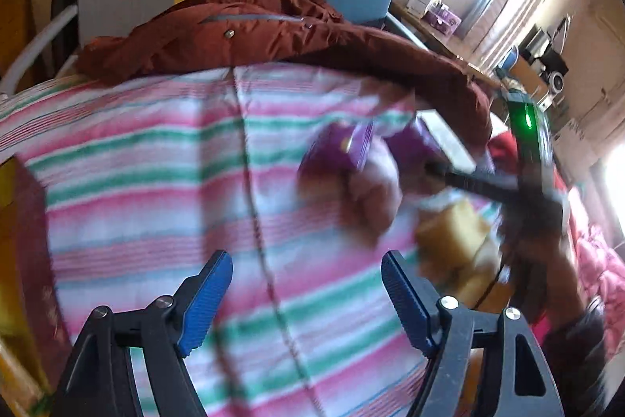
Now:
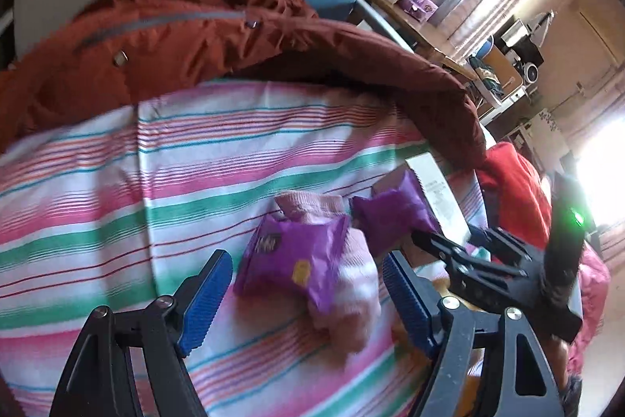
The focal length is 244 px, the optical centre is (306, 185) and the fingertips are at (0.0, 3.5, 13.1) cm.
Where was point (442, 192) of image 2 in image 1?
[447, 137]
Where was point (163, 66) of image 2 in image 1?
[254, 44]
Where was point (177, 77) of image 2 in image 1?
[262, 52]
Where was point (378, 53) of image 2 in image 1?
[396, 47]
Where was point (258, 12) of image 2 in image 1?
[311, 19]
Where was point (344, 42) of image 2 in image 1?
[372, 39]
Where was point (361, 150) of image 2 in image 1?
[387, 111]
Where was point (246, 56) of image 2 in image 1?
[306, 45]
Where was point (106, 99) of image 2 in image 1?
[214, 59]
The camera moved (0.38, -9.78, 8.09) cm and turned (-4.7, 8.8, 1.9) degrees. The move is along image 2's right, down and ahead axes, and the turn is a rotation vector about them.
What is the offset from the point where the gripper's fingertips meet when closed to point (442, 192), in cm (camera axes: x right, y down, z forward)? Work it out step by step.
In image 1: (447, 137)
Lens distortion: too large to triangulate
Estimated depth ~ 20.5 cm
Right of the camera ~ 12.9 cm
Down from the camera ~ 0.7 cm
Offset = (right, down, depth) - fingertips = (12.9, 0.7, 20.5) - (0.0, 3.5, 13.1) = (12.9, -2.8, 7.4) cm
Would closing now pinch that exact spot? no
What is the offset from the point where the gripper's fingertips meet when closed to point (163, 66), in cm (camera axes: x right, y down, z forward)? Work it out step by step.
In image 1: (254, 44)
Lens distortion: too large to triangulate
Estimated depth ~ 14.8 cm
Right of the camera ~ -11.1 cm
Down from the camera ~ -9.2 cm
Offset = (right, down, depth) - fingertips = (-11.1, -9.2, 14.8) - (0.0, 3.5, 13.1) = (-11.1, -12.7, 1.7) cm
Would closing now pinch that exact spot? no
